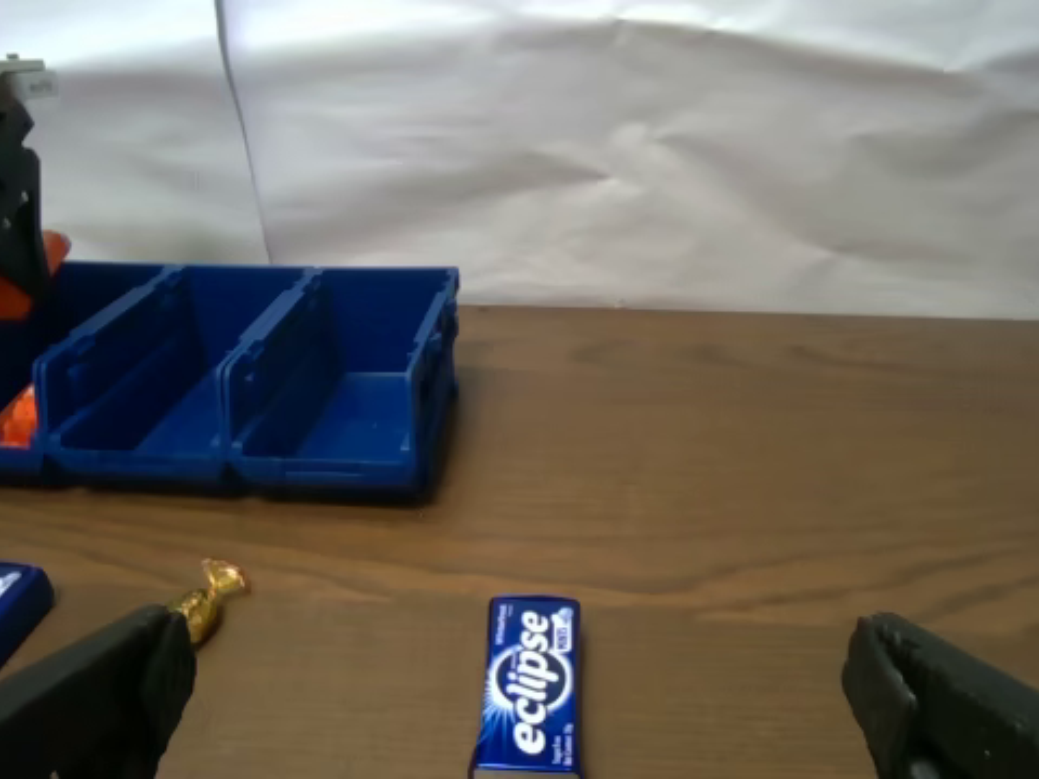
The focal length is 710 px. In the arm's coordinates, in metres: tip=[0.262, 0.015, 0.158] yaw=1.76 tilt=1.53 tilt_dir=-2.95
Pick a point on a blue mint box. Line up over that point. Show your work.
Blue mint box: at (531, 715)
Going straight down, the gripper lands: below the image
Gap right in the image ≈ -0.001 m
Gap up in the image ≈ 0.089 m
Image right, in the arm's axes = (cos(yaw), sin(yaw)) = (cos(1.76), sin(1.76)) = (-0.188, 0.982)
Image up, in the arm's axes = (-sin(yaw), cos(yaw)) = (-0.982, -0.188)
Move = gap right × image right + gap up × image up = -0.001 × (-0.188, 0.982) + 0.089 × (-0.982, -0.188) = (-0.087, -0.018) m
Target = tip + move = (0.262, 0.015) + (-0.087, -0.018) = (0.175, -0.003) m
Distance to move = √((-0.087)² + (-0.018)²) = 0.089 m
Lined up to begin with (within 0.02 m)? 0.089 ≥ 0.02, so no
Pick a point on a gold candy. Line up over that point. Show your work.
Gold candy: at (228, 583)
Going straight down, the gripper lands: below the image
Gap right in the image ≈ -0.143 m
Gap up in the image ≈ 0.165 m
Image right, in the arm's axes = (cos(yaw), sin(yaw)) = (cos(1.76), sin(1.76)) = (-0.188, 0.982)
Image up, in the arm's axes = (-sin(yaw), cos(yaw)) = (-0.982, -0.188)
Move = gap right × image right + gap up × image up = -0.143 × (-0.188, 0.982) + 0.165 × (-0.982, -0.188) = (-0.135, -0.171) m
Target = tip + move = (0.262, 0.015) + (-0.135, -0.171) = (0.127, -0.156) m
Distance to move = √((-0.135)² + (-0.171)²) = 0.218 m
Lined up to begin with (within 0.02 m)? 0.218 ≥ 0.02, so no
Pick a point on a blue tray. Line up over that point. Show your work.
Blue tray: at (221, 375)
Going straight down, the gripper lands: below the image
Gap right in the image ≈ -0.162 m
Gap up in the image ≈ 0.245 m
Image right, in the arm's axes = (cos(yaw), sin(yaw)) = (cos(1.76), sin(1.76)) = (-0.188, 0.982)
Image up, in the arm's axes = (-sin(yaw), cos(yaw)) = (-0.982, -0.188)
Move = gap right × image right + gap up × image up = -0.162 × (-0.188, 0.982) + 0.245 × (-0.982, -0.188) = (-0.210, -0.205) m
Target = tip + move = (0.262, 0.015) + (-0.210, -0.205) = (0.052, -0.190) m
Distance to move = √((-0.210)² + (-0.205)²) = 0.293 m
Lined up to begin with (within 0.02 m)? 0.293 ≥ 0.02, so no
